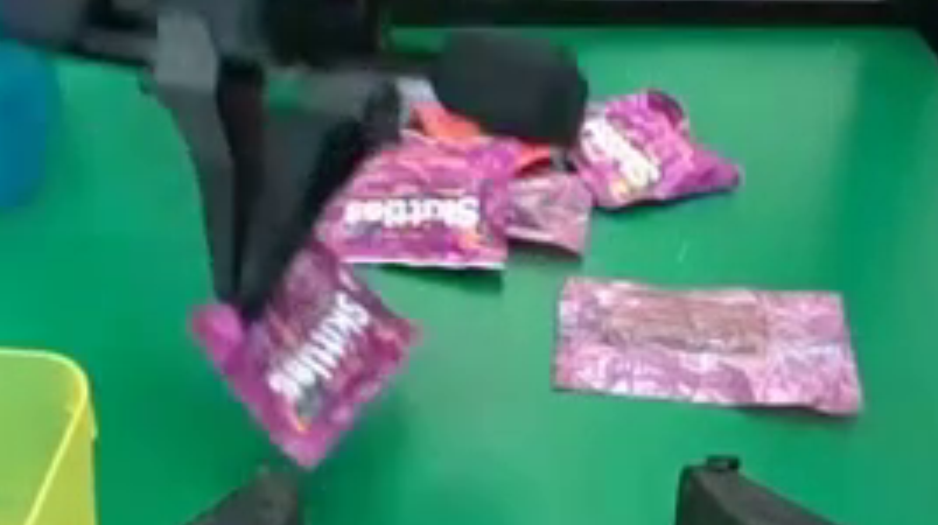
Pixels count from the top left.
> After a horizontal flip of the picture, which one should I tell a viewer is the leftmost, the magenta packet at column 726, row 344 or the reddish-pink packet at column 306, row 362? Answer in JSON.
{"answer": "the magenta packet"}
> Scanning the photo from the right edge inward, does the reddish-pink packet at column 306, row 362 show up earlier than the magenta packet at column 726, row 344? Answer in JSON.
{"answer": "no"}
